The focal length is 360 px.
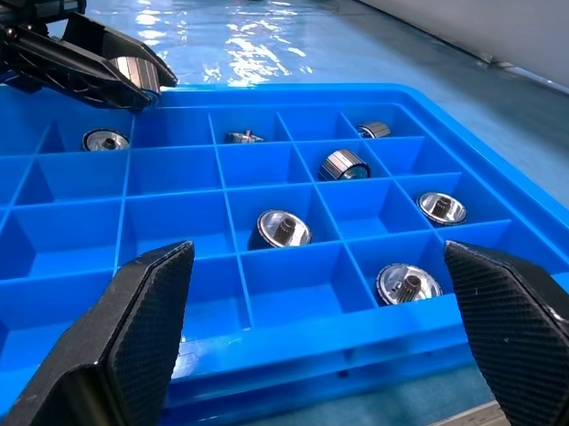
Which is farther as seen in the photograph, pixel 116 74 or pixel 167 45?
pixel 167 45

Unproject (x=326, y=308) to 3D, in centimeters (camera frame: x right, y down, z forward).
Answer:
(2.2, 5.0, 18.7)

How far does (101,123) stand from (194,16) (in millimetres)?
497

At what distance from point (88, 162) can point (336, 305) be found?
0.17 m

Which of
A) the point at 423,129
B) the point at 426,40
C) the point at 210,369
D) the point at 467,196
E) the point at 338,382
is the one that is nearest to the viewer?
the point at 210,369

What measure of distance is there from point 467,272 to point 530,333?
0.02m

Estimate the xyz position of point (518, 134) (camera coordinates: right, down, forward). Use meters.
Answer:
(0.260, -0.087, 0.399)

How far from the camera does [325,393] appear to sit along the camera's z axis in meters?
0.15

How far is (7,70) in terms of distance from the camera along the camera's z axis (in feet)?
0.61

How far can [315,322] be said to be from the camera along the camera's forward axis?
12.3 cm

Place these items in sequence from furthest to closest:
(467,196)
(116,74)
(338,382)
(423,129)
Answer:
(423,129)
(467,196)
(116,74)
(338,382)

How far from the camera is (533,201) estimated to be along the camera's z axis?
0.19 metres

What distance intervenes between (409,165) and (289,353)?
206mm

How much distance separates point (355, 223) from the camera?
0.781ft

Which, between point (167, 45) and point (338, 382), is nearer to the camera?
point (338, 382)

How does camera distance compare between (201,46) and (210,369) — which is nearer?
(210,369)

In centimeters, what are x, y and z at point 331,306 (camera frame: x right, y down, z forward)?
(2.5, 4.9, 18.8)

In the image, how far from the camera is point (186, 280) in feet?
0.31

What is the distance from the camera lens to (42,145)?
0.22 m

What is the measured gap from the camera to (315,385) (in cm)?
14.2

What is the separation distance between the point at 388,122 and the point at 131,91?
0.677 feet

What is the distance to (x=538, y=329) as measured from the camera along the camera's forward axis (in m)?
0.07

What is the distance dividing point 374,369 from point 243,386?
0.198 ft
